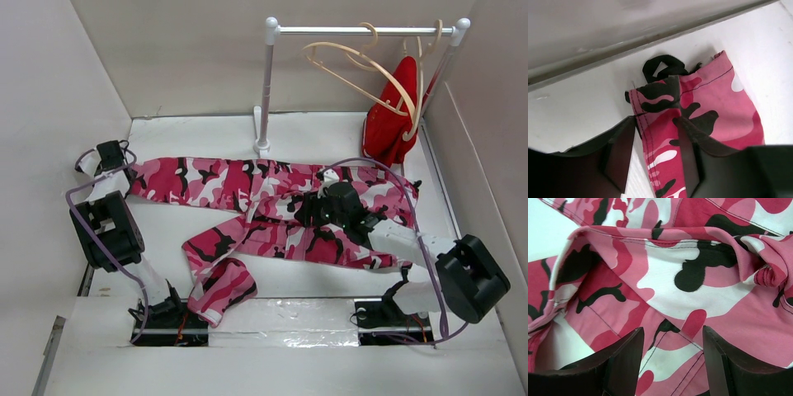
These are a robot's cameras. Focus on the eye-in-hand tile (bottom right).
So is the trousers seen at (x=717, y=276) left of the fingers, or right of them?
For the trousers seen at (x=717, y=276), it's right.

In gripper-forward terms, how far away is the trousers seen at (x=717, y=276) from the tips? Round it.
6 cm ahead.

